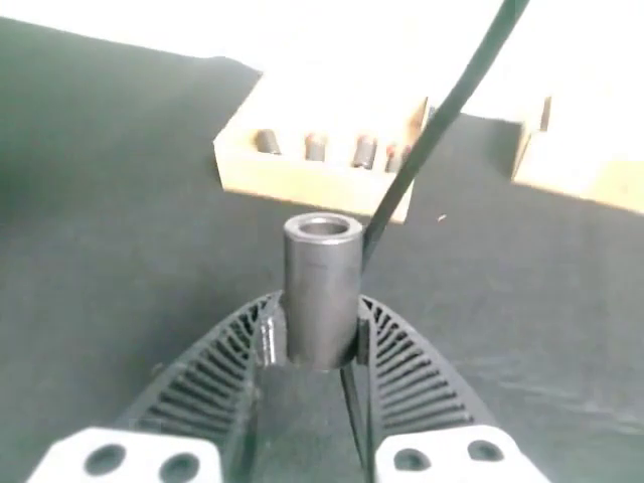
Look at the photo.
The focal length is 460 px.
Q1. Can you tell how far the dark metal sleeve at 323,242 is from the camera (centimetres)? Answer in a sentence.
A1. Looking through the camera, the dark metal sleeve at 323,242 is about 11.1 centimeters away.

Q2. need width of the dark metal sleeve at 323,242
Use centimetres. Answer in a sentence.
A2. A grasp on the dark metal sleeve at 323,242 requires a jaw opening of about 2.0 centimeters.

Q3. What's the physical length of the dark metal sleeve at 323,242 (centimetres)? Answer in a sentence.
A3. Physically, the dark metal sleeve at 323,242 is about 4.3 centimeters in length.

